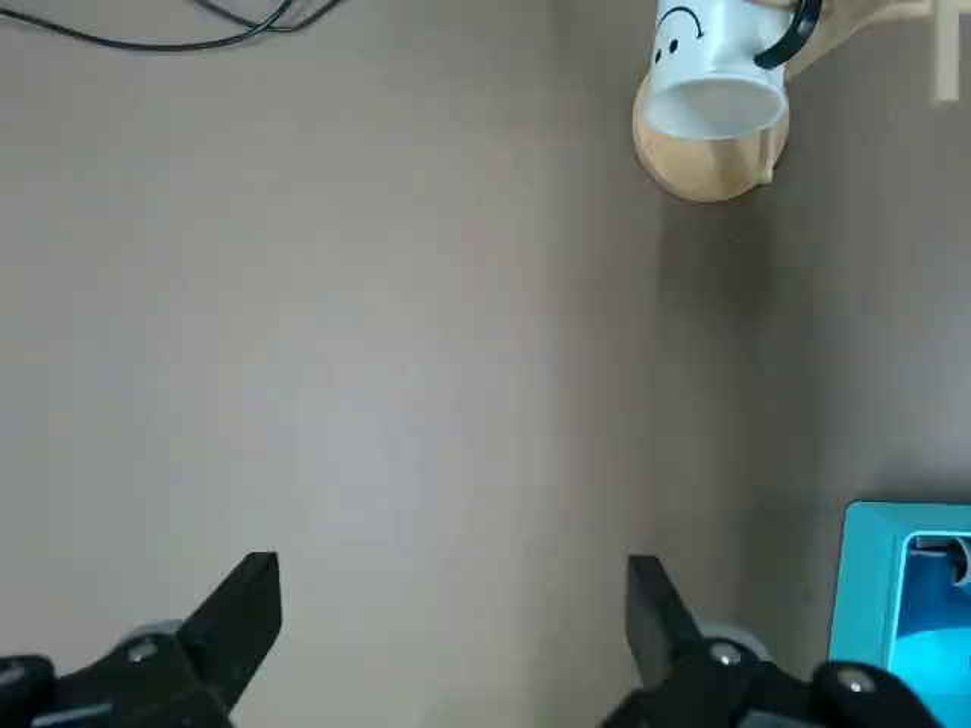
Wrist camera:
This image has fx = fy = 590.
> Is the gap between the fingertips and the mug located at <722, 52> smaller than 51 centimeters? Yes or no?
yes
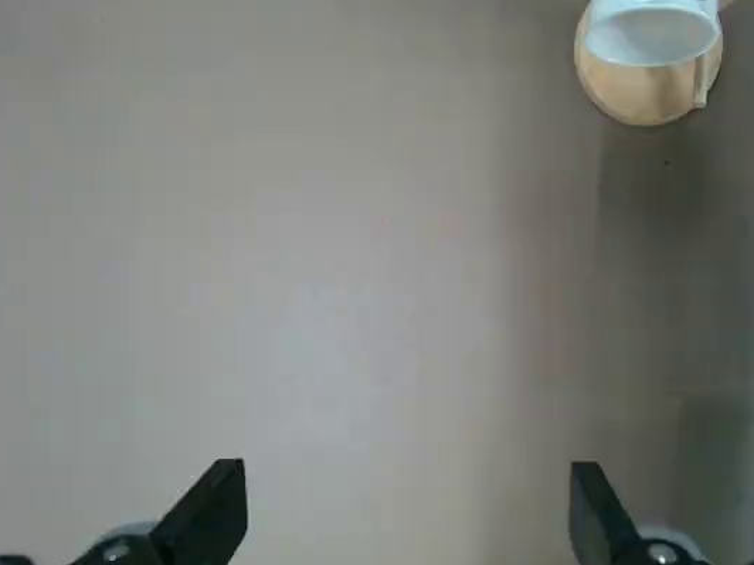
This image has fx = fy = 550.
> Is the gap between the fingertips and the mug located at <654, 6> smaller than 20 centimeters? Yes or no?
no
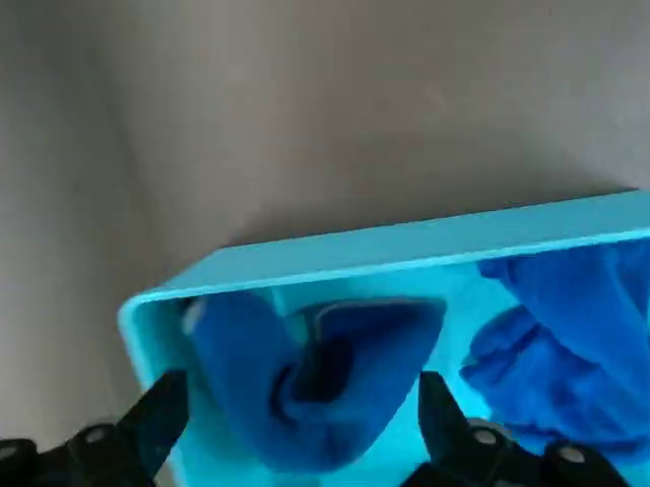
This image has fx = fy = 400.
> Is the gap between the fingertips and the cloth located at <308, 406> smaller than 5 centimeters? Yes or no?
no
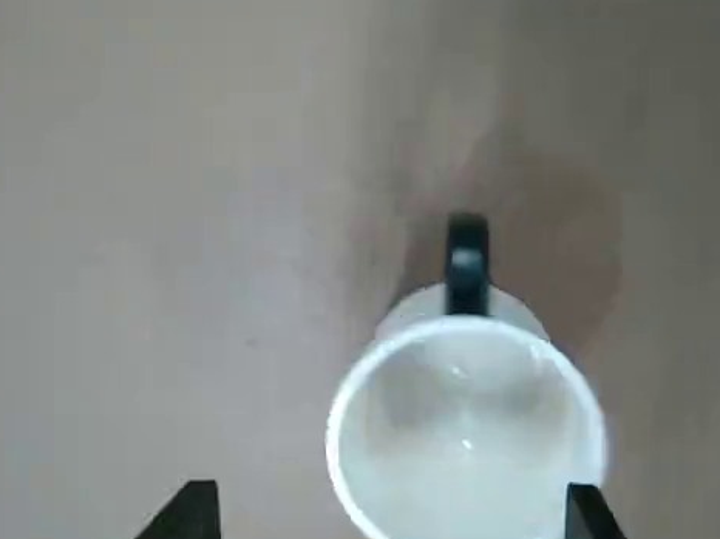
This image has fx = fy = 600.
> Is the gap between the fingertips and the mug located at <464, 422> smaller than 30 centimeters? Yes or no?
yes
